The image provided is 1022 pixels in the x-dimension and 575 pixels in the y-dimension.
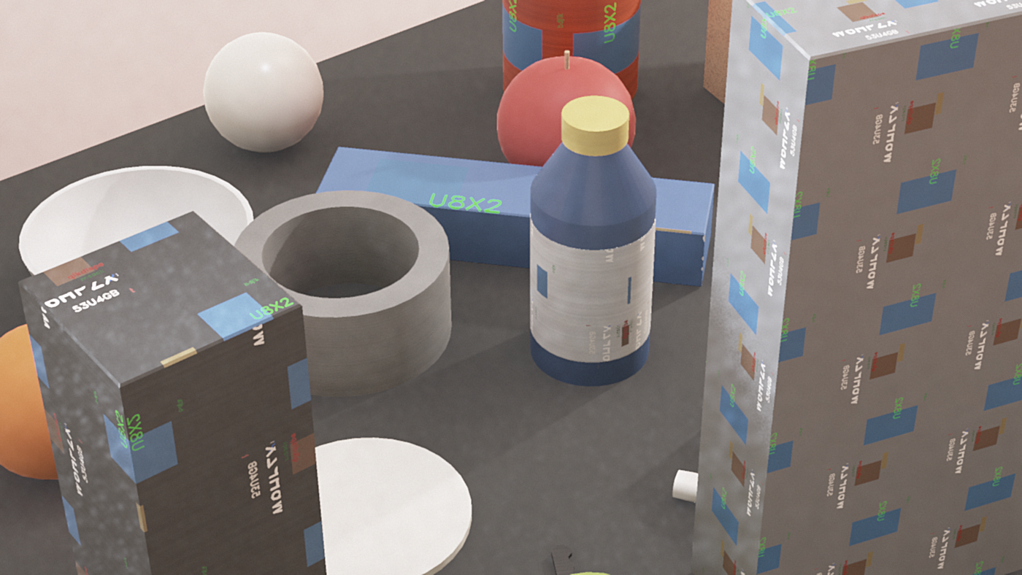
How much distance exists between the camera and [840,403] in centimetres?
69.2

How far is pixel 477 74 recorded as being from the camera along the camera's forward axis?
1132mm

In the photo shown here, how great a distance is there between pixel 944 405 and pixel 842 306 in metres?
0.08

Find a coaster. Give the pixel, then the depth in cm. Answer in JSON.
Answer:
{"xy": [389, 508], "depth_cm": 82.5}

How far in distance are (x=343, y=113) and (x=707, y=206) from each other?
249 mm

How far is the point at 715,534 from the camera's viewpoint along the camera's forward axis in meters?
0.76

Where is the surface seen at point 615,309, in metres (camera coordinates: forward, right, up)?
(0.871, 0.049, -0.010)

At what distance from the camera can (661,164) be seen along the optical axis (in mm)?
1051

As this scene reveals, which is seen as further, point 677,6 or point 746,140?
point 677,6

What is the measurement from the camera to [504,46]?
108.4cm

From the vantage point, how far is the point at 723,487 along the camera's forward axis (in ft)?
2.43

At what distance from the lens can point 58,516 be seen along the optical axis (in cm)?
82.8

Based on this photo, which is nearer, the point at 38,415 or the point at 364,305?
the point at 38,415

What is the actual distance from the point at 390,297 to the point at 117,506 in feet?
0.84

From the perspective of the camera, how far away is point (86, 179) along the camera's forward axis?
0.98 m

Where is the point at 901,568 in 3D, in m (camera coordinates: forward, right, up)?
(0.765, 0.159, -0.115)

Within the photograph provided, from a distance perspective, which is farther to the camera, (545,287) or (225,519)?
(545,287)

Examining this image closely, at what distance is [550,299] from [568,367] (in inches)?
1.50
